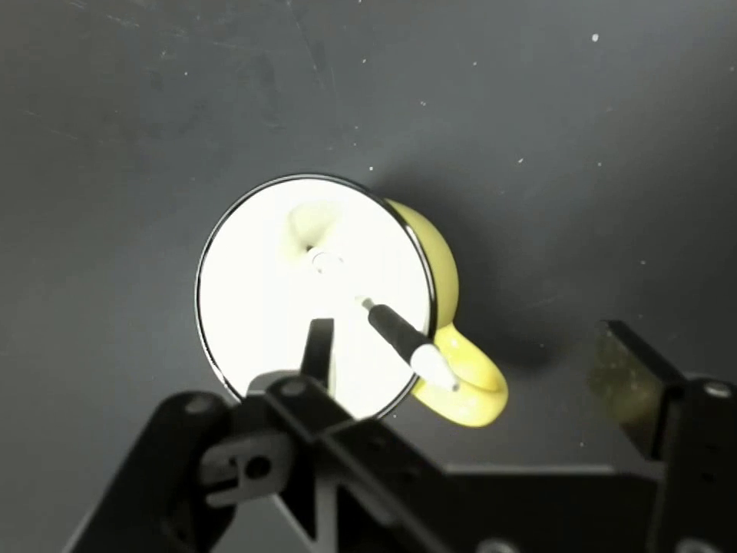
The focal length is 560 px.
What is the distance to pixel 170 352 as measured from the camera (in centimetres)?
33.1

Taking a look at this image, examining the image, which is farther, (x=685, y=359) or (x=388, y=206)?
(x=685, y=359)

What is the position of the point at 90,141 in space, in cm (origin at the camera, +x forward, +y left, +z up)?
(33.5, 16.5, 8.0)

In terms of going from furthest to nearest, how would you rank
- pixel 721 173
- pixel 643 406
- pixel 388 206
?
pixel 721 173
pixel 388 206
pixel 643 406

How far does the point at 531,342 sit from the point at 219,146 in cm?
19.4

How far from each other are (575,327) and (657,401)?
13.5cm

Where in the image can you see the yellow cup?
[439, 265]

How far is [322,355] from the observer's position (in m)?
0.14

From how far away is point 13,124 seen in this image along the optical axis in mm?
353

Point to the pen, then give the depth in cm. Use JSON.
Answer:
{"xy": [399, 332], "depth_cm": 19.0}

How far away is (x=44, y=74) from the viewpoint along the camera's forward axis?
1.122 ft

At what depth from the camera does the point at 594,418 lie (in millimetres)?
261

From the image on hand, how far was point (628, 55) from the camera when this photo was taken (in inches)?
9.62

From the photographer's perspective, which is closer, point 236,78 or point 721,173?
point 721,173

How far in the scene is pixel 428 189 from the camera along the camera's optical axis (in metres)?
0.28

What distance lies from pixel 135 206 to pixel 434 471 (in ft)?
0.96

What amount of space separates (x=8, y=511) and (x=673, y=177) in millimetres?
456

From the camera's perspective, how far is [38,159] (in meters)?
0.35

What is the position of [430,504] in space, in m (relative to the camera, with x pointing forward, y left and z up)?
(0.078, -0.008, -0.031)
